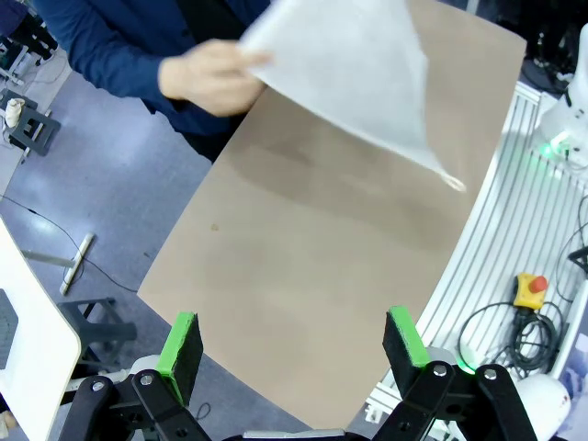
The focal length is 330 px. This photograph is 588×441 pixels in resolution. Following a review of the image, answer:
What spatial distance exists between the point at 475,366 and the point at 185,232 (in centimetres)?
79.2

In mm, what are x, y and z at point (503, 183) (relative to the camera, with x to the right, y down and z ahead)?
(578, -119, 782)

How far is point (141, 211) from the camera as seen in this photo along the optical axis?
1912mm

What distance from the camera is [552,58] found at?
1437 millimetres

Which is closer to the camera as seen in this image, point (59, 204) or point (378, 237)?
point (378, 237)

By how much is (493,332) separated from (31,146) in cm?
327.1

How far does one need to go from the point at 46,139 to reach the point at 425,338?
10.369 ft

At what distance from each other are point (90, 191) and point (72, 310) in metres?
0.97

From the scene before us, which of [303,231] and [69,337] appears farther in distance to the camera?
[69,337]

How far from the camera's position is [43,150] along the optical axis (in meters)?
2.32

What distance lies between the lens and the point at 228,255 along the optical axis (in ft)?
2.48

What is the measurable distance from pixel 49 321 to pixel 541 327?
57.18 inches

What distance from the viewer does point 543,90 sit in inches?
59.96

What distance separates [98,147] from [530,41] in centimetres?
306.5

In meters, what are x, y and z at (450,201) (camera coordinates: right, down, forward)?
(0.345, -0.055, 0.673)

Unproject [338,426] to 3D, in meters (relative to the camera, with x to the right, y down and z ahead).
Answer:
(0.096, 0.420, 0.611)

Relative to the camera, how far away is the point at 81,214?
6.710 ft

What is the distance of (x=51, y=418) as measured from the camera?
765 millimetres

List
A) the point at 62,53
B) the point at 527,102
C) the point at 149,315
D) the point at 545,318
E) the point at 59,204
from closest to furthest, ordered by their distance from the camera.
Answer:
the point at 545,318 < the point at 527,102 < the point at 149,315 < the point at 59,204 < the point at 62,53

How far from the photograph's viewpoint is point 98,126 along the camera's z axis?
221.9 centimetres

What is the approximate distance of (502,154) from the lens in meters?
0.80

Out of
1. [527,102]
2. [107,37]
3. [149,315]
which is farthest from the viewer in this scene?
[149,315]

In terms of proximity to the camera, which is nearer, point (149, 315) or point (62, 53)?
point (149, 315)
